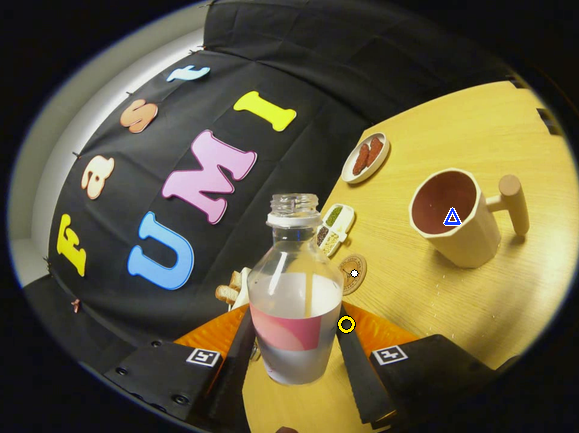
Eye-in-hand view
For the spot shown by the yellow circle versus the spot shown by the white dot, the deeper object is the spot shown by the white dot.
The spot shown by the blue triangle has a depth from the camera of one hundred eighty-three millimetres.
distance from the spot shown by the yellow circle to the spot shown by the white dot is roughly two hundred ninety-eight millimetres
